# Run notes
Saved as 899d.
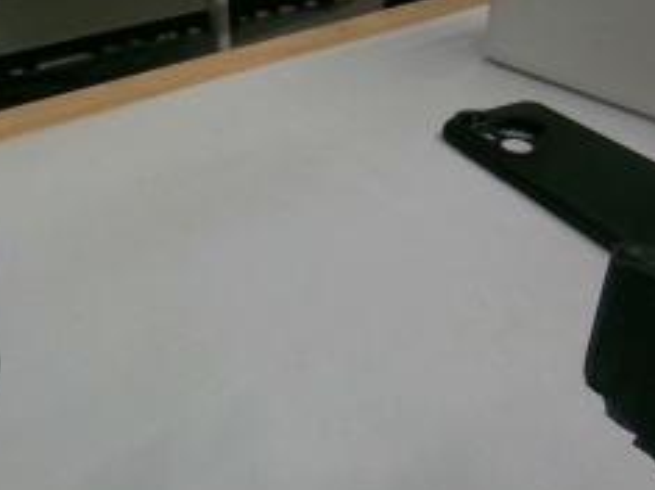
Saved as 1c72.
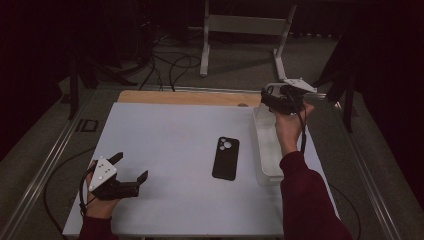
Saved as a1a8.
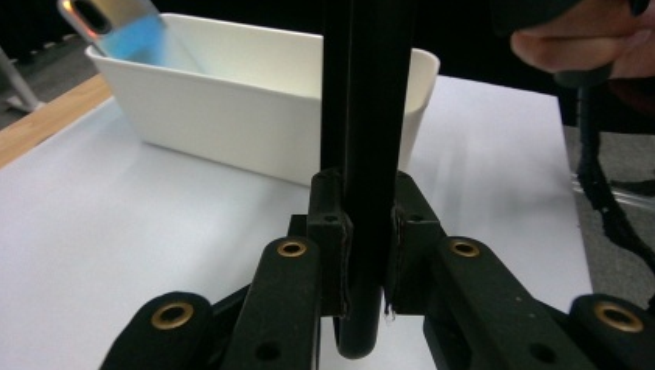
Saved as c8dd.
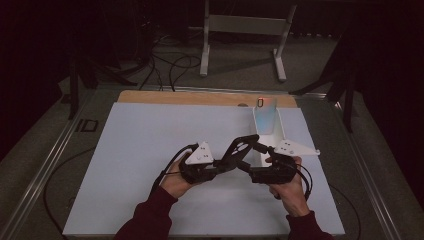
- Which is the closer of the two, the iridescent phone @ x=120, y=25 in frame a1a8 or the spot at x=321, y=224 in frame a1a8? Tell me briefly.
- That's the spot at x=321, y=224 in frame a1a8.
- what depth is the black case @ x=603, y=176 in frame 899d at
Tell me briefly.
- Roughly 350 mm.
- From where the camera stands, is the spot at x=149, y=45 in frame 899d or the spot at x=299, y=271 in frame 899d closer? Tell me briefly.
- Should be the spot at x=299, y=271 in frame 899d.
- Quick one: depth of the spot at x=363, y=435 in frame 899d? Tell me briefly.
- Looks like 219 mm.
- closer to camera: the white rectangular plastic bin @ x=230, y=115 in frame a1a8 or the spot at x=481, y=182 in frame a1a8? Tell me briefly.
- The white rectangular plastic bin @ x=230, y=115 in frame a1a8 sits closer.
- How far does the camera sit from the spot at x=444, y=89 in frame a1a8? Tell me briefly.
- Estimated at 409 mm.
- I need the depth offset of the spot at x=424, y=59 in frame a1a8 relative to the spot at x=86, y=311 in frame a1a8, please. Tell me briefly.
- That's about 48 mm.
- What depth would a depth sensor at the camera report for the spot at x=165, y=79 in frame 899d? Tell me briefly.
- Depth: 514 mm.
